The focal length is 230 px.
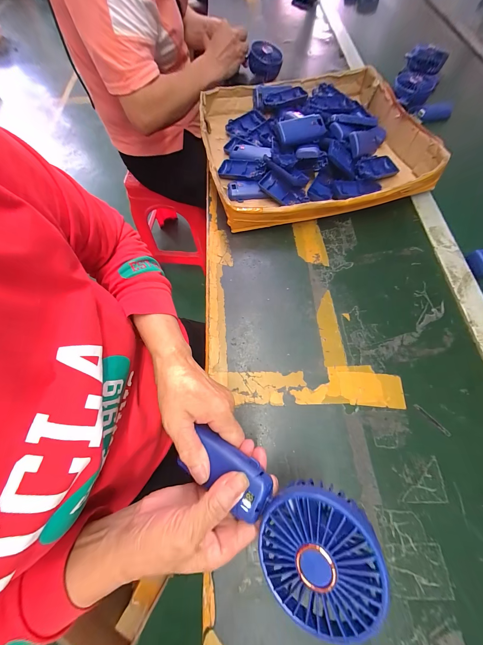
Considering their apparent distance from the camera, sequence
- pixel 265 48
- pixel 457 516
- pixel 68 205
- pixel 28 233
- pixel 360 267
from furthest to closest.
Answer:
pixel 265 48
pixel 360 267
pixel 457 516
pixel 68 205
pixel 28 233

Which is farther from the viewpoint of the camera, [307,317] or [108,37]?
[108,37]

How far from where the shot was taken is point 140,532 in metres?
0.187

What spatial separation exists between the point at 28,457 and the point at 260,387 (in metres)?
0.239

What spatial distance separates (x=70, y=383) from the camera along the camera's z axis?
0.182 metres

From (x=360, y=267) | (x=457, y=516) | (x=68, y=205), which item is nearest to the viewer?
(x=68, y=205)

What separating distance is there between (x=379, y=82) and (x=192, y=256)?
82.3 centimetres

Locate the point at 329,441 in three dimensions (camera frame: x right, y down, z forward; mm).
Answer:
(112, 152, 296)

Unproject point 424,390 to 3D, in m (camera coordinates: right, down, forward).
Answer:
(0.251, 0.093, 0.319)

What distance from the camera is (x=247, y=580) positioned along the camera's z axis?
0.247 m

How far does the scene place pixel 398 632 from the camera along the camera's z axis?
0.753ft

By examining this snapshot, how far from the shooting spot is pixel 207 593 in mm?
242

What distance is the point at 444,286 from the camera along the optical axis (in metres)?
0.375

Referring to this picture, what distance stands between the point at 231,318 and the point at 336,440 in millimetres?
219

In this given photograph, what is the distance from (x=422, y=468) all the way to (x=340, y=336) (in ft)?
0.606

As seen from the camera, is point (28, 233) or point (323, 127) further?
point (323, 127)

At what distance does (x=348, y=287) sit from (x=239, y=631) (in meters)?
0.431

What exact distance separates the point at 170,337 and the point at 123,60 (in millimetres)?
536

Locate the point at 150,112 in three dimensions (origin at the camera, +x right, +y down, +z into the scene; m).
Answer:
(-0.191, -0.439, 0.485)

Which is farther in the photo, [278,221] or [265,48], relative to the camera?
[265,48]

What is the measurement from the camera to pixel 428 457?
288 mm

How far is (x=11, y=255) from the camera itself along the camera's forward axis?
5.73 inches

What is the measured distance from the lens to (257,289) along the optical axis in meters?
0.383
